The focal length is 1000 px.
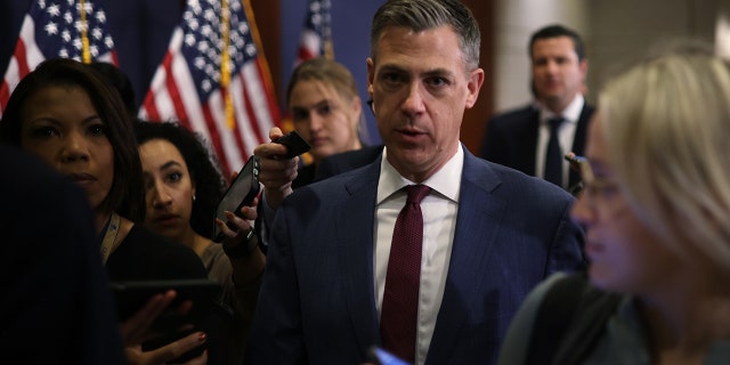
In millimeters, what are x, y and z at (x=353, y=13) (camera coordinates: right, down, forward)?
(-86, -1218, 7168)

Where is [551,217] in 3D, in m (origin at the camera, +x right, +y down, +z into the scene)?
(0.42, 0.08, 2.24)

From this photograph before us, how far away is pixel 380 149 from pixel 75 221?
5.92 ft

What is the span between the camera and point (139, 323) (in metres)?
1.72

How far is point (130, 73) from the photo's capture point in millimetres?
5262

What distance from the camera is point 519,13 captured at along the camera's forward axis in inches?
353

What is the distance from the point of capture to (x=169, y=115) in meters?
5.02

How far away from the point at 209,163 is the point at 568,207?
158 cm

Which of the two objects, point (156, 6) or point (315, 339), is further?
point (156, 6)

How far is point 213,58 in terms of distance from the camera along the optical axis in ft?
17.6

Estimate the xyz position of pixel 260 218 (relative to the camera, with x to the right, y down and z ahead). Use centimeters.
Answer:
(-30, 10, 287)

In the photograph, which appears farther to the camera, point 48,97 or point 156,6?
point 156,6

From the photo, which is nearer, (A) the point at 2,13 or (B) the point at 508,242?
(B) the point at 508,242

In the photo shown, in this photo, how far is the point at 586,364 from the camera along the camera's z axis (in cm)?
160

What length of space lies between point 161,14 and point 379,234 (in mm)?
3528

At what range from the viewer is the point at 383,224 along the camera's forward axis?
231 centimetres

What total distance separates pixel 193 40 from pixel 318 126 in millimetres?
1246

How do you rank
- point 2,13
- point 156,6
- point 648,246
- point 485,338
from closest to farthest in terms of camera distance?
point 648,246 < point 485,338 < point 2,13 < point 156,6

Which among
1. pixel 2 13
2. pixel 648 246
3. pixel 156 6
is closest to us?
pixel 648 246

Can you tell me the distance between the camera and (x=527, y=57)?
9156 millimetres

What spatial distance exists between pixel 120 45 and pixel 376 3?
2660 millimetres

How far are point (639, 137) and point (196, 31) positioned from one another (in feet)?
13.4

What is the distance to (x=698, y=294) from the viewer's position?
1.50m
